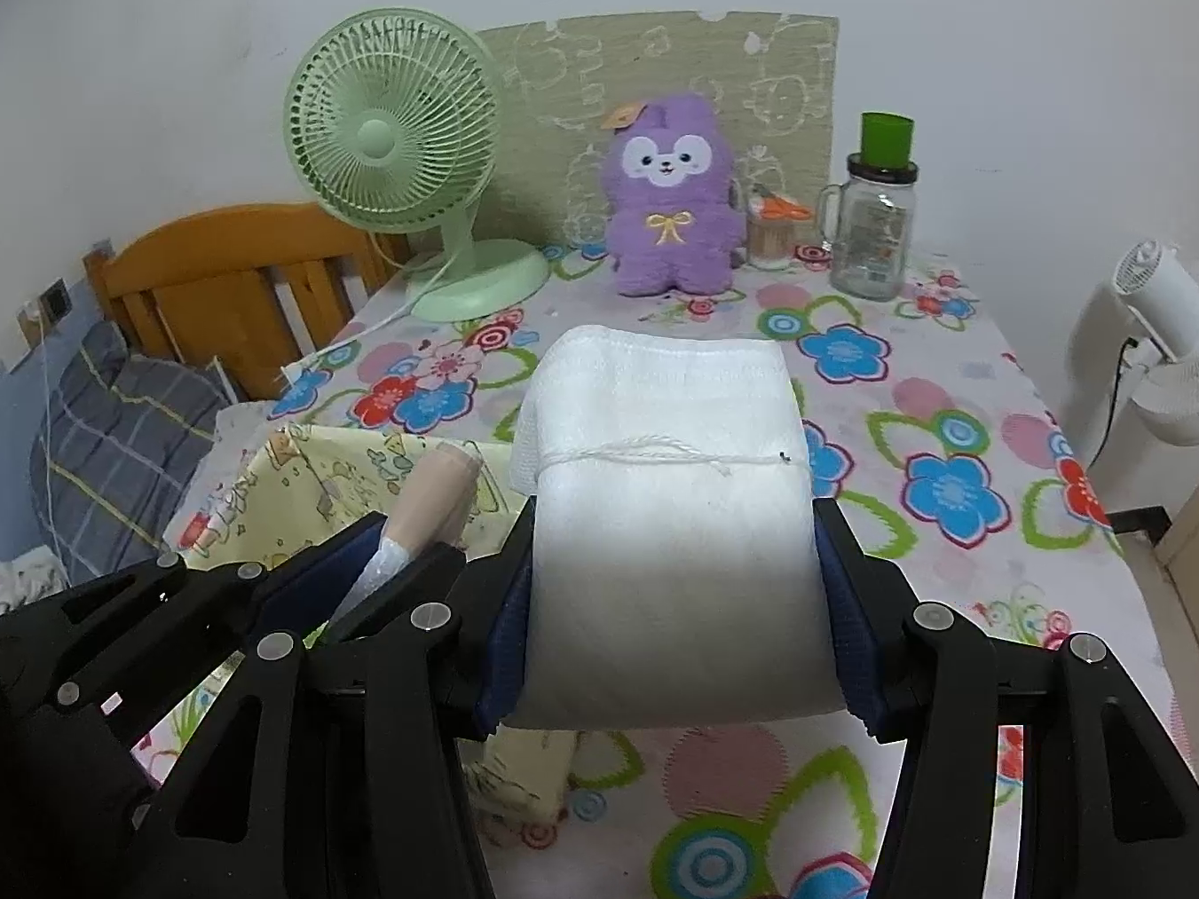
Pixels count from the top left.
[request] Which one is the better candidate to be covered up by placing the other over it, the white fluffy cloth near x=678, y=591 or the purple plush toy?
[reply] the white fluffy cloth
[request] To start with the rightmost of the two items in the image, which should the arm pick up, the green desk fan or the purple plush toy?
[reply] the purple plush toy
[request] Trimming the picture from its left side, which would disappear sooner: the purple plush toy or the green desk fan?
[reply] the green desk fan
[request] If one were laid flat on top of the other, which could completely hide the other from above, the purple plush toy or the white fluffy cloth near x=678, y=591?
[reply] the purple plush toy
